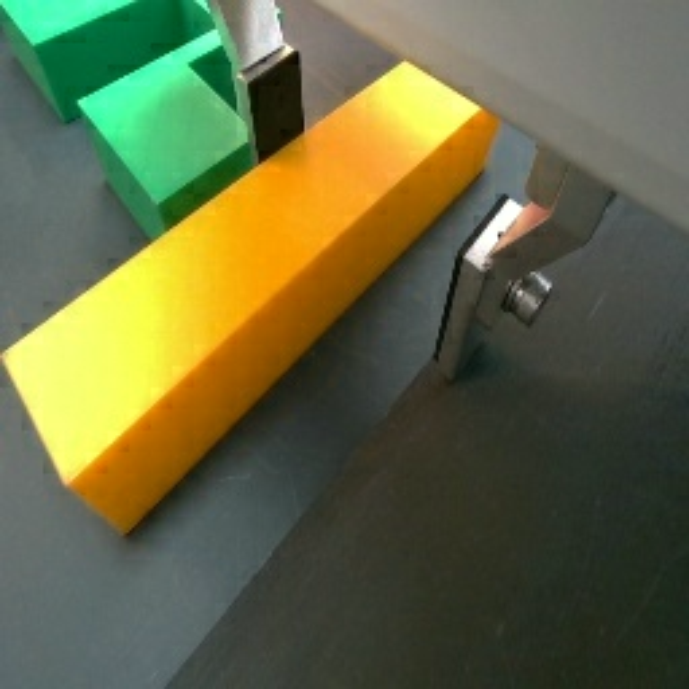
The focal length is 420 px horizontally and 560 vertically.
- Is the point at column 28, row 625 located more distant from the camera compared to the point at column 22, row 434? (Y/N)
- N
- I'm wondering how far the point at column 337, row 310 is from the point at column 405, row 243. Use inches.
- Roughly 1.6 inches
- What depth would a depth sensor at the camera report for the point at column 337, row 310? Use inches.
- Roughly 6.3 inches
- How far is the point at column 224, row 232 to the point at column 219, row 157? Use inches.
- Roughly 1.4 inches
